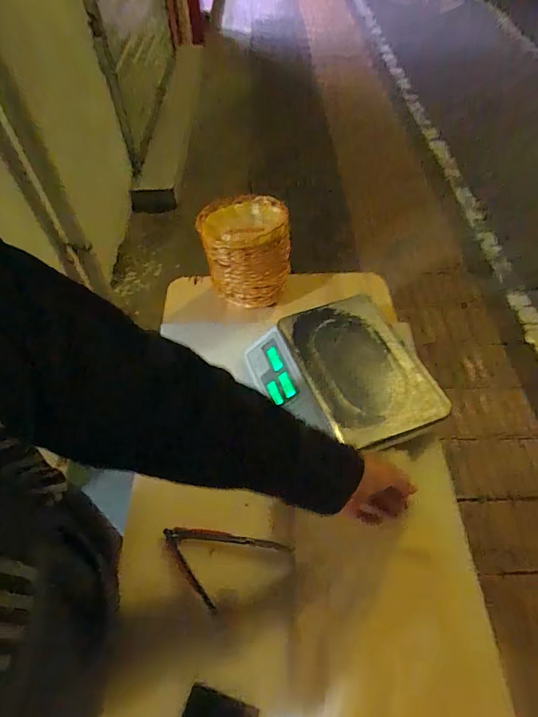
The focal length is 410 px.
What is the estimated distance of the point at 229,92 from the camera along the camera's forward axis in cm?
73.6

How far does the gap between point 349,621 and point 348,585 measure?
4.8 cm

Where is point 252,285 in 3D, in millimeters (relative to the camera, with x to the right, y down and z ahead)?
(-39, -174, 969)

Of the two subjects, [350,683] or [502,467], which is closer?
[350,683]

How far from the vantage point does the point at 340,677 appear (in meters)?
0.59

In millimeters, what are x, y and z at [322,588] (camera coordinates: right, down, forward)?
(86, 369, 654)

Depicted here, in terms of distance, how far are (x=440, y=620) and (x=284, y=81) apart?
2.862 feet

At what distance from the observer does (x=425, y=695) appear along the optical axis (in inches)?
23.48

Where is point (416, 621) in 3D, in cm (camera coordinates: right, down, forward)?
(22.6, 40.5, 62.9)

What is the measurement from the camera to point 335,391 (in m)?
0.79

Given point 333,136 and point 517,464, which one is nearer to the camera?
point 333,136

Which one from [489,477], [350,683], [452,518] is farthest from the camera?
[489,477]

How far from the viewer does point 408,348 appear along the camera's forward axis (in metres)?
0.83

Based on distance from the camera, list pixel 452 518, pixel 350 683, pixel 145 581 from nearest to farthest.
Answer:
1. pixel 350 683
2. pixel 145 581
3. pixel 452 518

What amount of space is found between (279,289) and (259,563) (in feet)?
1.92

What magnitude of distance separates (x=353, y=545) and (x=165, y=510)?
329mm

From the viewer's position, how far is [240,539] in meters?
0.70

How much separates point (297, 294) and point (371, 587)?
0.71 metres

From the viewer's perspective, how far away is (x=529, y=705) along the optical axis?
1307 mm

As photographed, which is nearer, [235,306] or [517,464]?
[235,306]

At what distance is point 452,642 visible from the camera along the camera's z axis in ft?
2.11

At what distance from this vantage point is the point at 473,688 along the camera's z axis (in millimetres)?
627

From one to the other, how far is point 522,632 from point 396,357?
1263mm
